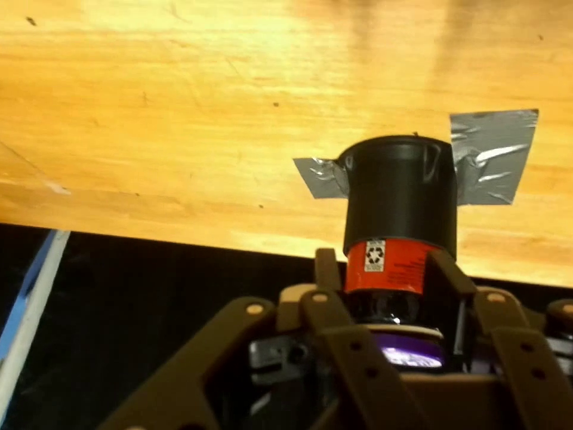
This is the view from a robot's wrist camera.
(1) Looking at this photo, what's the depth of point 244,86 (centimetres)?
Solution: 26.4 centimetres
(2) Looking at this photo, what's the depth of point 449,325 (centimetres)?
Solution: 14.4 centimetres
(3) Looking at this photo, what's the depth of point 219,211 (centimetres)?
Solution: 47.6 centimetres
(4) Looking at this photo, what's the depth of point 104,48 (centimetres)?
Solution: 25.4 centimetres
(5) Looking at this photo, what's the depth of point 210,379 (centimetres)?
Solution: 9.3 centimetres
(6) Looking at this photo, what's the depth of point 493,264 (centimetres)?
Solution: 49.9 centimetres
